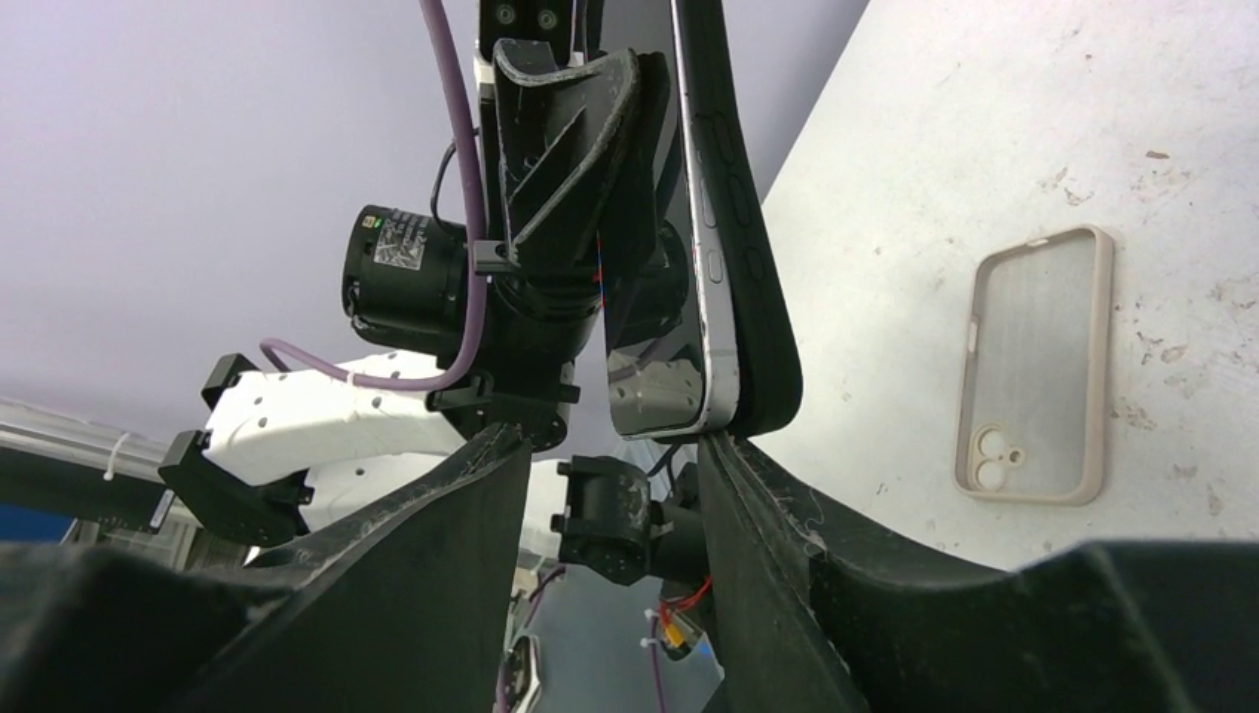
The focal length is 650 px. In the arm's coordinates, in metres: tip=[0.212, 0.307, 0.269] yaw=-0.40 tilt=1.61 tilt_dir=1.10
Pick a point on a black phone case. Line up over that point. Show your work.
Black phone case: pixel (746, 223)
Where the gripper would land: (1248, 640)
Offset right in the picture ≈ 0.053 m, ignoring height (the point only appears left of the landing spot because of the viewpoint)
Offset up in the picture ≈ 0.019 m
Picture right, in the arm's axes = (cos(yaw), sin(yaw)) = (cos(-0.40), sin(-0.40)) = (0.921, -0.389)
Picture up, in the arm's axes = (-sin(yaw), cos(yaw)) = (0.389, 0.921)
Move = offset right * picture right + offset up * picture up = 0.053 * (0.921, -0.389) + 0.019 * (0.389, 0.921) = (0.056, -0.003) m
New position = tip + move = (0.212, 0.307) + (0.056, -0.003) = (0.268, 0.304) m
Length of the move = sqrt(0.056^2 + (-0.003)^2) = 0.056 m
Lined up already (within 0.02 m)? 0.056 >= 0.02, so no
